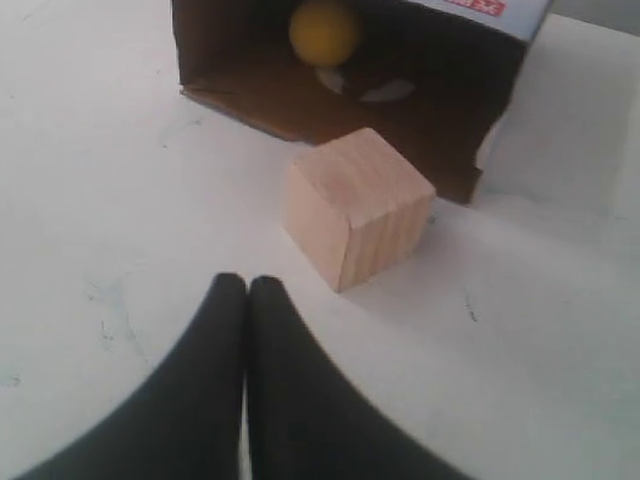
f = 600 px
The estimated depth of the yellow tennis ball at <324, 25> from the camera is 0.451 m.
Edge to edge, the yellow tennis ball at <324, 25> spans 0.056 m.
